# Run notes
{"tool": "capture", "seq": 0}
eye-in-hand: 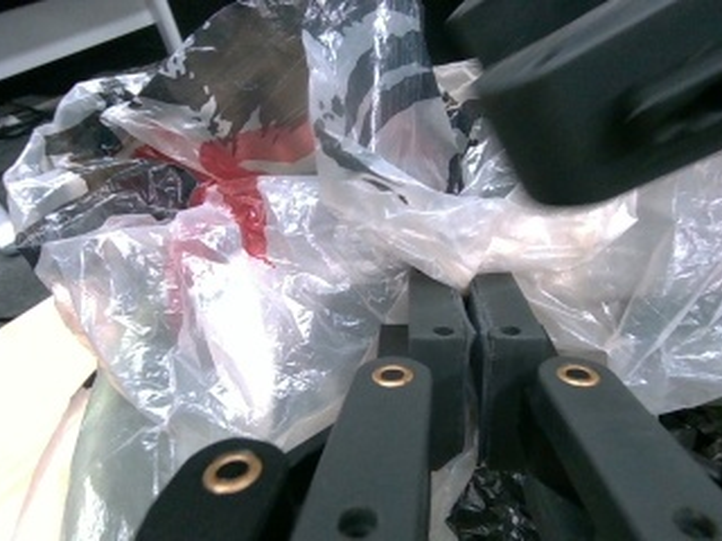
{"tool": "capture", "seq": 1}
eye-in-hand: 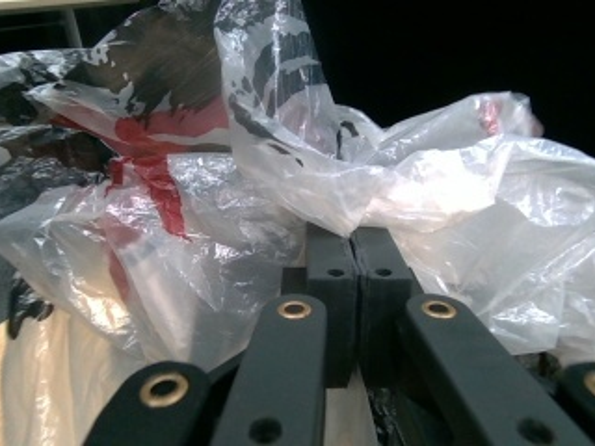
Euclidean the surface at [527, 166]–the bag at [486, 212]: 2.6cm
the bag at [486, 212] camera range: 11.2cm
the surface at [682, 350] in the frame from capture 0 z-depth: 10.5cm
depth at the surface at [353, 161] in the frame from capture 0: 10.6cm
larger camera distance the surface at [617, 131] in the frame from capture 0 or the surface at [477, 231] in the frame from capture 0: the surface at [477, 231] in the frame from capture 0
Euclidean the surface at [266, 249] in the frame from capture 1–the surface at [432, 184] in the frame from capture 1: 5.1cm
